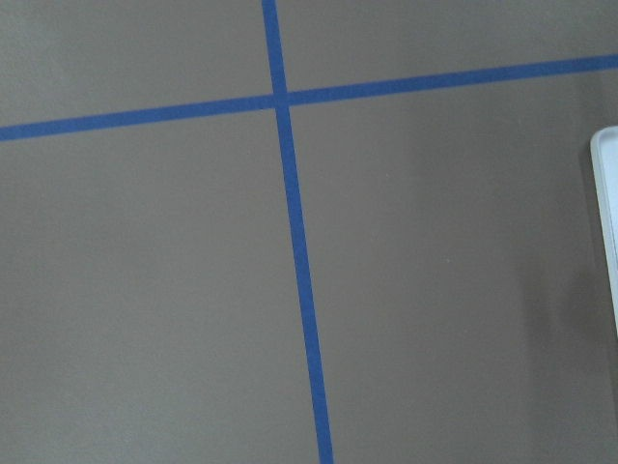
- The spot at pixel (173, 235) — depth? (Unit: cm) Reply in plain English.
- Along the camera's viewing axis, the spot at pixel (173, 235) is 33.0 centimetres out.
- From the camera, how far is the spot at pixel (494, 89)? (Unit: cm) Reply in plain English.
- The camera is separated from the spot at pixel (494, 89) by 31.5 centimetres.
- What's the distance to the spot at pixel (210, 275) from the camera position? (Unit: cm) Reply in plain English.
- In camera coordinates, the spot at pixel (210, 275) has a depth of 32.9 centimetres.
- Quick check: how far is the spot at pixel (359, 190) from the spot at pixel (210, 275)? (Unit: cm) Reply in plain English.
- The real-world distance between the spot at pixel (359, 190) and the spot at pixel (210, 275) is approximately 12.5 centimetres.
